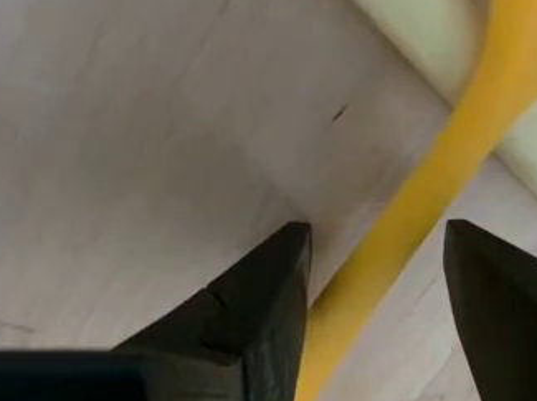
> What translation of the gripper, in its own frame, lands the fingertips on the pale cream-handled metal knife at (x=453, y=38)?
The move is 1.1cm to the right, 4.2cm up and 0.7cm back.
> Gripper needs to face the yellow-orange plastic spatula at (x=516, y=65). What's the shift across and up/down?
Needs 2.2cm to the right and 3.8cm up to point at the yellow-orange plastic spatula at (x=516, y=65).
